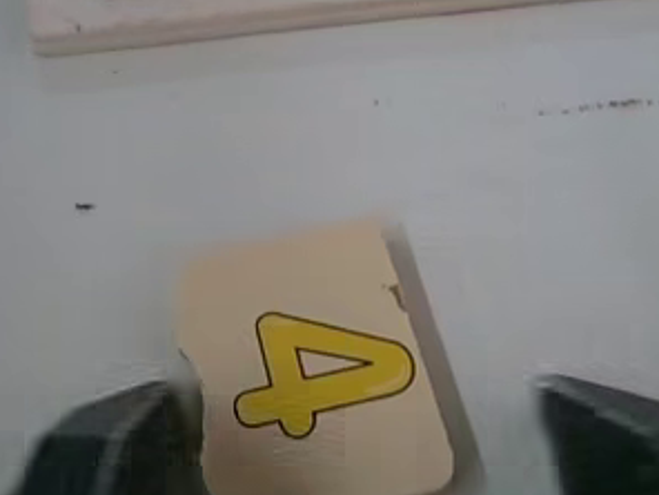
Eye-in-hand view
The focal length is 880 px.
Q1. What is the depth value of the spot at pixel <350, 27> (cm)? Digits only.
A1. 13.4

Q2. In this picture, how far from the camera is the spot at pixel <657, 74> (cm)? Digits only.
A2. 13.2

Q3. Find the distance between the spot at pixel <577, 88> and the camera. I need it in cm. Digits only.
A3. 13.0

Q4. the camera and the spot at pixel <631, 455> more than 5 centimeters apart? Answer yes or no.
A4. Yes.

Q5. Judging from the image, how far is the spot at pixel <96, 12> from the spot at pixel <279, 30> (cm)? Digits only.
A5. 2.7

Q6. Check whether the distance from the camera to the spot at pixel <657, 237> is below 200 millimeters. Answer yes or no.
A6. Yes.

